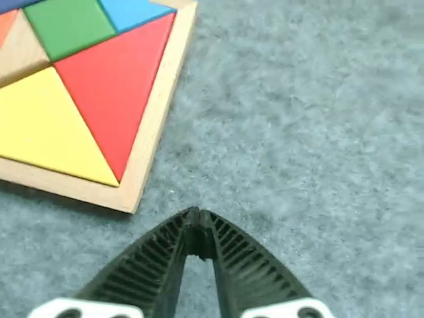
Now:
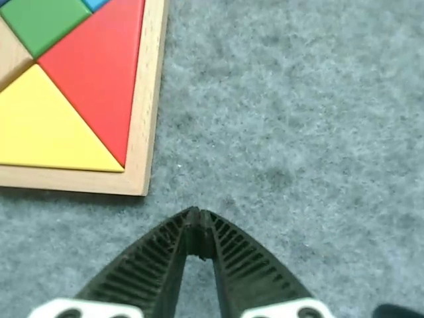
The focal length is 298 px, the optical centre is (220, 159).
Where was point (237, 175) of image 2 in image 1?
[223, 212]
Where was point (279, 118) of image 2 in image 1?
[271, 166]
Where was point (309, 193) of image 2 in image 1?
[287, 241]
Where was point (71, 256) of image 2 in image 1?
[42, 260]
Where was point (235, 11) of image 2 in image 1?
[247, 64]
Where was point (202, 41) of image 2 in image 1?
[213, 83]
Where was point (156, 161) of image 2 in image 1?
[149, 182]
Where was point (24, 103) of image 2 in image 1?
[33, 100]
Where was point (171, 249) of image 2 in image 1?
on the gripper
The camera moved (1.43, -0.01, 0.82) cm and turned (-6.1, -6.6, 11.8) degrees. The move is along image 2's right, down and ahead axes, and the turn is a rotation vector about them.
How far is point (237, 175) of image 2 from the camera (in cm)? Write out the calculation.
Same point in image 1: (223, 212)
Lens distortion: small
Without the rotation = (223, 212) rotated by (6.1, 6.6, -11.8) degrees = (265, 175)
Disparity in x = 265 - 237 = 28 px
Pixels from centre = 265 - 220 = 45 px
Depth = (focal length · move right - pixels from centre · move ahead) / disparity = (298 · 1.43 - 45 · 0.82) / 28 = (426.14 - 36.9) / 28 = 389.24 / 28 = 13.9 cm
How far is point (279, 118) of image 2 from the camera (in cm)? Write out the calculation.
Same point in image 1: (271, 166)
Lens distortion: small
Without the rotation = (271, 166) rotated by (6.1, 6.6, -11.8) degrees = (304, 120)
Disparity in x = 304 - 279 = 25 px
Pixels from centre = 304 - 220 = 84 px
Depth = (focal length · move right - pixels from centre · move ahead) / disparity = (298 · 1.43 - 84 · 0.82) / 25 = (426.14 - 68.88) / 25 = 357.26 / 25 = 14.3 cm
